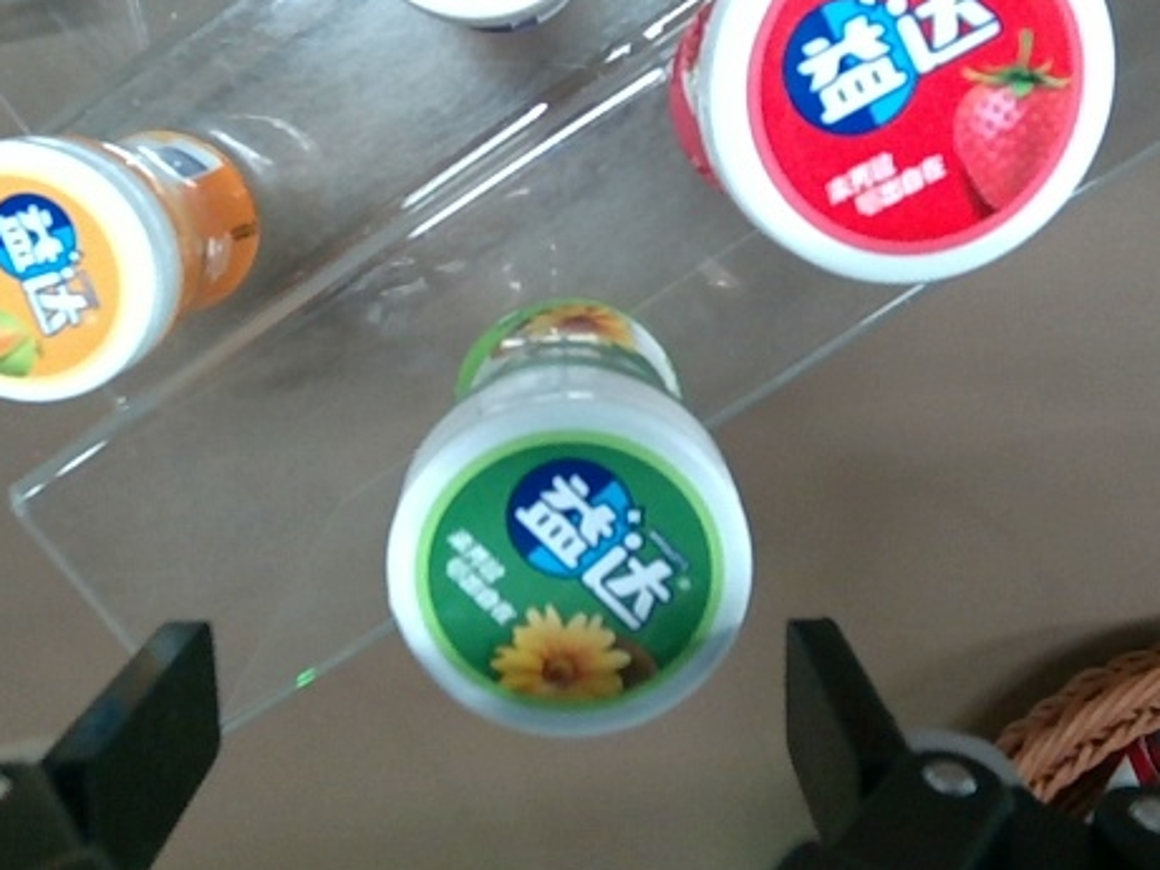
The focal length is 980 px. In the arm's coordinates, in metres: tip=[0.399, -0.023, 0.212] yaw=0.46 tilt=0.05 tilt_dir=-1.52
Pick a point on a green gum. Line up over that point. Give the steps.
Green gum: at (566, 561)
Spot straight below the gripper: (509, 630)
Offset right in the image ≈ 0.009 m
Offset up in the image ≈ 0.017 m
Image right, in the arm's axes = (cos(yaw), sin(yaw)) = (cos(0.46), sin(0.46)) = (0.896, 0.444)
Image up, in the arm's axes = (-sin(yaw), cos(yaw)) = (-0.444, 0.896)
Move = offset right · image right + offset up · image up = 0.009 · (0.896, 0.444) + 0.017 · (-0.444, 0.896) = (0.001, 0.019) m
New position = tip + move = (0.399, -0.023) + (0.001, 0.019) = (0.400, -0.004) m
Distance to move = √(0.001² + 0.019²) = 0.019 m
Lined up to begin with (within 0.02 m)? 0.019 < 0.02, so yes
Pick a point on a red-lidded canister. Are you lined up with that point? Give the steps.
Red-lidded canister: at (906, 74)
Spot straight below the gripper: (509, 630)
Offset right in the image ≈ 0.056 m
Offset up in the image ≈ 0.085 m
Image right, in the arm's axes = (cos(yaw), sin(yaw)) = (cos(0.46), sin(0.46)) = (0.896, 0.444)
Image up, in the arm's axes = (-sin(yaw), cos(yaw)) = (-0.444, 0.896)
Move = offset right · image right + offset up · image up = 0.056 · (0.896, 0.444) + 0.085 · (-0.444, 0.896) = (0.012, 0.101) m
New position = tip + move = (0.399, -0.023) + (0.012, 0.101) = (0.411, 0.078) m
Distance to move = √(0.012² + 0.101²) = 0.102 m
Lined up (within 0.02 m)? 0.102 ≥ 0.02, so no
